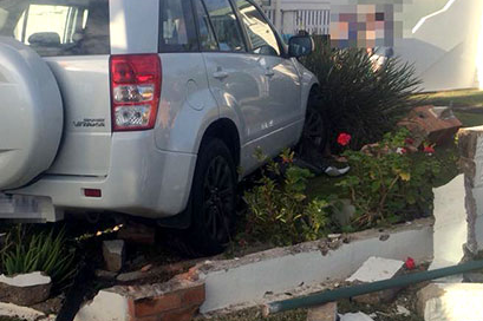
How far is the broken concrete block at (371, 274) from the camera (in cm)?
385.7
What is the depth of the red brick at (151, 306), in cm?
346.9
